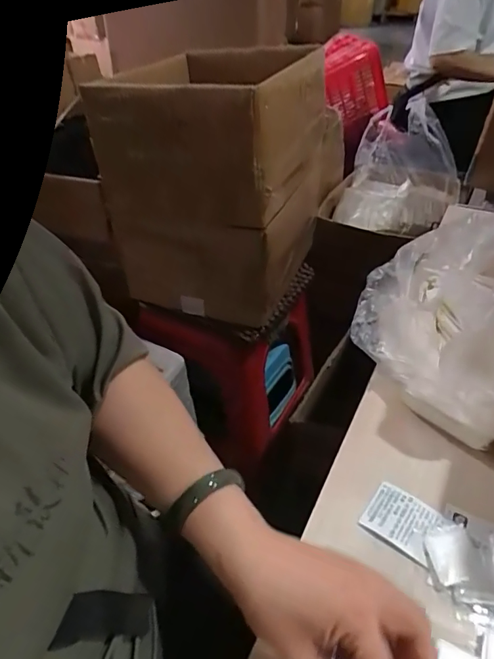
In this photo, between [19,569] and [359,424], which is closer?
[19,569]

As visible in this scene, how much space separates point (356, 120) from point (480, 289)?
1816 mm

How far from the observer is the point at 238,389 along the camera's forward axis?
914 millimetres

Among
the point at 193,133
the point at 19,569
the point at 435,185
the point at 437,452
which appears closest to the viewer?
the point at 19,569

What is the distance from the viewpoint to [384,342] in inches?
20.54

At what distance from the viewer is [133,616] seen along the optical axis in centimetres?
32.2

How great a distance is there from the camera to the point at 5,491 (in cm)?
21.9

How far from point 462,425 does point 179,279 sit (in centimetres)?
54.2

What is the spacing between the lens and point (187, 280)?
2.694 ft

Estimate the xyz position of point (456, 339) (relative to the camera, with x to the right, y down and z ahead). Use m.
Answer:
(0.200, 0.010, 0.433)

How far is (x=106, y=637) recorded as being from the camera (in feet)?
0.965

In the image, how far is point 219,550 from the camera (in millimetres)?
315

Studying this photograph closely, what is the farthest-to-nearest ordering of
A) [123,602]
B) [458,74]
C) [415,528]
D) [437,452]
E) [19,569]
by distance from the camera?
[458,74] → [437,452] → [415,528] → [123,602] → [19,569]

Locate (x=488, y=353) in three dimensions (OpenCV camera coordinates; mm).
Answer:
(220, 22, 414)

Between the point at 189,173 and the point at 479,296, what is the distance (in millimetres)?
469

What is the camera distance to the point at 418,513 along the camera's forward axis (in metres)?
0.402

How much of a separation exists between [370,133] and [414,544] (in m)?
1.143

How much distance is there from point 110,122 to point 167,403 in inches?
21.94

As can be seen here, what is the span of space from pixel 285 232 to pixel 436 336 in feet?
1.972

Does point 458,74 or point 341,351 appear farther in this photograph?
point 458,74

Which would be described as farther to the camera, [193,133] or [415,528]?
[193,133]

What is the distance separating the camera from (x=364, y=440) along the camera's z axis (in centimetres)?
47.6

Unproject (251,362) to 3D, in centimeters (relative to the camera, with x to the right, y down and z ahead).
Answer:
(0.9, 6.1, 84.7)
